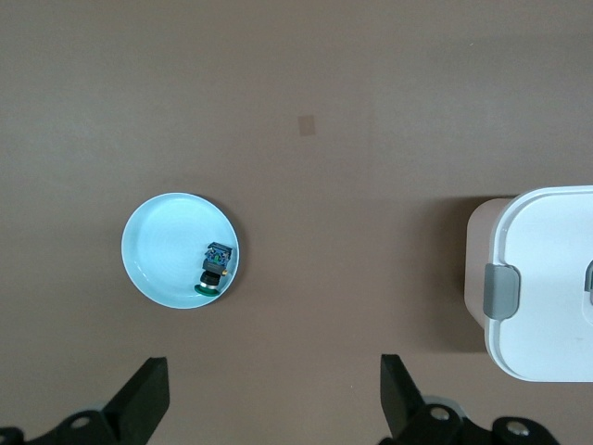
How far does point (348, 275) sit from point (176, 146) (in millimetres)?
337

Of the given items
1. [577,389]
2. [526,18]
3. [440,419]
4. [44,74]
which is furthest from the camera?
[577,389]

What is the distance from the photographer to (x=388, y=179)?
1.804 ft

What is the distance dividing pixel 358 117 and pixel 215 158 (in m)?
0.226

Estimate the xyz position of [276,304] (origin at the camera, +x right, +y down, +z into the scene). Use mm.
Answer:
(-37, 127, 584)

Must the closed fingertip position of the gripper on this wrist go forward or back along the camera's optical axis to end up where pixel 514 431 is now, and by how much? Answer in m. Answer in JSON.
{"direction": "back", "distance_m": 0.071}

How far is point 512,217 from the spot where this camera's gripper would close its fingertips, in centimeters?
35.5

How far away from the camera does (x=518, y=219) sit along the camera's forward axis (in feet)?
1.316

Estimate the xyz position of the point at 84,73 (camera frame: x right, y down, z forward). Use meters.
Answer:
(-0.327, -0.233, 0.543)

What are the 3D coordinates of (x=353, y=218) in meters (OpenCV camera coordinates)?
(0.084, -0.013, 0.560)

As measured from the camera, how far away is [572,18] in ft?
1.672

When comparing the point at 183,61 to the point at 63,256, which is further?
the point at 63,256

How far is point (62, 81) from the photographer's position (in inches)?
21.46

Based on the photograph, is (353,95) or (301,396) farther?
(301,396)

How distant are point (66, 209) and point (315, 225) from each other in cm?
40.1

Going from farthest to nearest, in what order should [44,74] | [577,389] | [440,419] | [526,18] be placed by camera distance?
[577,389] → [44,74] → [526,18] → [440,419]

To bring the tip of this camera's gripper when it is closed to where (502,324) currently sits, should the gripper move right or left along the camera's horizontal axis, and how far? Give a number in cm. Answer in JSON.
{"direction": "right", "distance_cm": 24.9}

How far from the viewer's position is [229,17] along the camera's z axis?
1.721 feet

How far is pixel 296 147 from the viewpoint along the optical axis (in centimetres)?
54.8

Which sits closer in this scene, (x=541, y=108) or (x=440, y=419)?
(x=440, y=419)

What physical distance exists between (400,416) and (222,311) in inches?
19.78

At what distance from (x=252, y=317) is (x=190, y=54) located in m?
0.419

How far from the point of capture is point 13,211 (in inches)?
22.69

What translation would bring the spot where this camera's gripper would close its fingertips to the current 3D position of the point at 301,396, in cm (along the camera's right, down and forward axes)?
(1.4, 22.5, 44.1)

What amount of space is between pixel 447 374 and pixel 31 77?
81.0 cm

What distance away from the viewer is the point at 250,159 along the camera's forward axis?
55.3 cm

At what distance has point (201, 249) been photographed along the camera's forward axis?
22.46 inches
